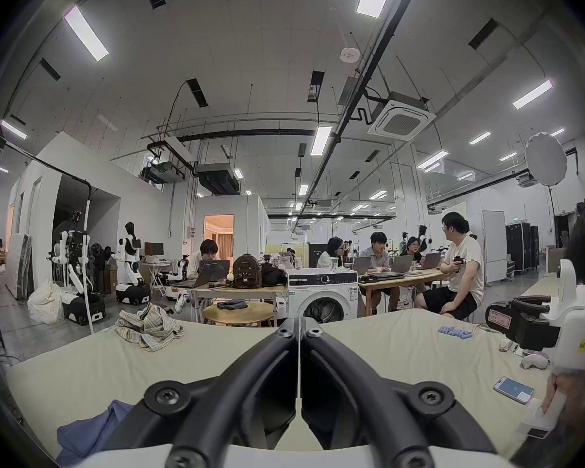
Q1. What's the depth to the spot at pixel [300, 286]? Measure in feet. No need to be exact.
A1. 5

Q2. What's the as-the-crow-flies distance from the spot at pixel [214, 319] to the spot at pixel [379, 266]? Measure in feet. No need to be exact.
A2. 7

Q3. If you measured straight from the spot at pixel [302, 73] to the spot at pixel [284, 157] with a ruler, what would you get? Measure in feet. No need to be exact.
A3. 13

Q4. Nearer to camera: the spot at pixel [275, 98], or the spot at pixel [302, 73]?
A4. spot at pixel [302, 73]

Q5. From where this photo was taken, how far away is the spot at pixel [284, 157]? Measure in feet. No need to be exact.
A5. 25

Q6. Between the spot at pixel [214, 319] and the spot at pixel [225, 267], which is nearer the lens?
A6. spot at pixel [214, 319]

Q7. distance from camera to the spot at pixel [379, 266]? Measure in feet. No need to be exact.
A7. 7

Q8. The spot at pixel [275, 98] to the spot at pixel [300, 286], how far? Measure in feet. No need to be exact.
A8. 17

